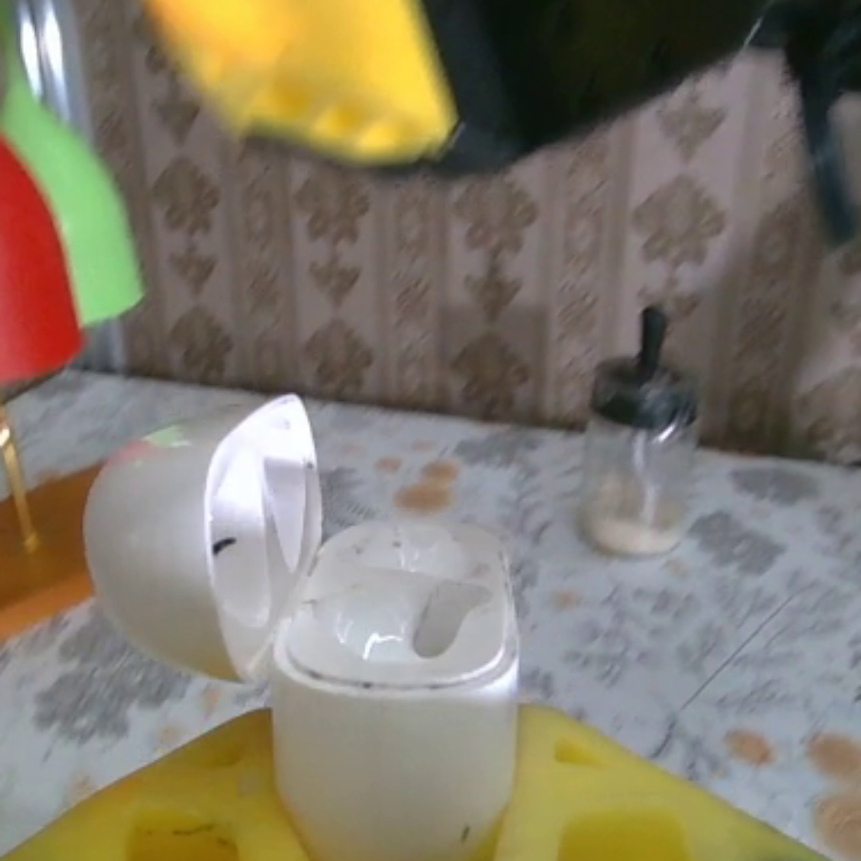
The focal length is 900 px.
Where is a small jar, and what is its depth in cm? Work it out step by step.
Pixel: (646, 407)
Edge pixels: (633, 553), (651, 308)
Apparent size = sqrt((651 - 633)^2 + (553 - 308)^2) = 246 px
Real size: about 14.8 cm
Depth = focal length * real size / apparent size = 900 * 14.8 / 246 = 54.1 cm
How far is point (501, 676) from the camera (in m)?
0.067
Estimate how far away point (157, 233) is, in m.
0.823
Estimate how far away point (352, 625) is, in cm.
7.2
